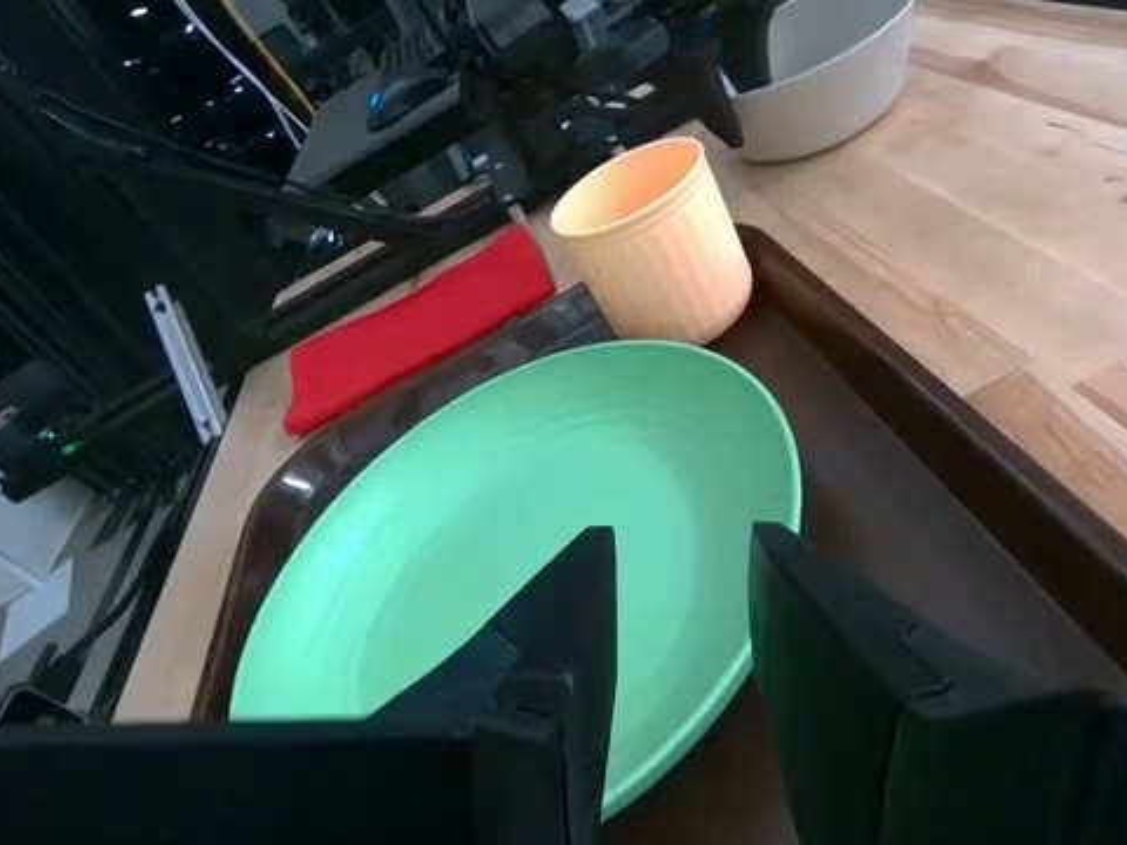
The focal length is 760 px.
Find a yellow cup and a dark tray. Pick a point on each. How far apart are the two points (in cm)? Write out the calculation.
Yellow cup: at (642, 221), depth ≈ 35.8 cm
Dark tray: at (937, 508), depth ≈ 27.2 cm
Difference across the image ≈ 16.2 cm
Depth difference = 35.8 - 27.2 = 8.6 cm
Total distance = sqrt(difference across the image^2 + depth difference^2) = sqrt(16.2^2 + 8.6^2) = 18.3 cm
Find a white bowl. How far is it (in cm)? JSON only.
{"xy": [839, 95], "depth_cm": 48.6}
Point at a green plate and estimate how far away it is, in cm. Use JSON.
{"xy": [625, 435], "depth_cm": 37.1}
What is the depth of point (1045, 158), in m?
0.401
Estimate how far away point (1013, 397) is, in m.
0.295
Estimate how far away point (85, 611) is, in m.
2.577
